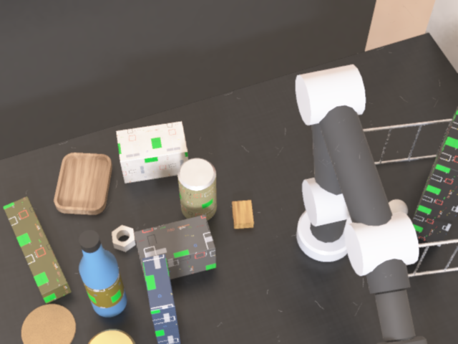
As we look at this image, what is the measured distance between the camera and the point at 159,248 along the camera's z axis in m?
1.270

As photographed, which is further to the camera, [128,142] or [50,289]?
[128,142]

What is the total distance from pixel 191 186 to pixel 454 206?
1.444ft

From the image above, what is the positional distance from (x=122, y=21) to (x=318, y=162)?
64.4 centimetres

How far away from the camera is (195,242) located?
127.6 cm

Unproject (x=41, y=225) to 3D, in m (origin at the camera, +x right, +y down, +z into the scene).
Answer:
(-0.346, 0.098, 1.381)

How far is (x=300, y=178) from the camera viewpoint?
1438mm

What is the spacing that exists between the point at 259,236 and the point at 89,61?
0.606 meters

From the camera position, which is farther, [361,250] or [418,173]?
[418,173]

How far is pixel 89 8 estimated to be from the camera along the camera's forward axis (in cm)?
155.8

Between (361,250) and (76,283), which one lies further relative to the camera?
(76,283)

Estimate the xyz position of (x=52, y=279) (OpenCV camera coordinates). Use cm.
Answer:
(-30.1, 18.2, 128.0)

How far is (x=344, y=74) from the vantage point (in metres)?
1.124

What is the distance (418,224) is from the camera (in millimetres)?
1333

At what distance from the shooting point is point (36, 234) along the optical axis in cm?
132.5

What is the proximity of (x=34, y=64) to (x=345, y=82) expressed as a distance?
0.790 m

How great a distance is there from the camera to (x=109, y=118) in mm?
1872
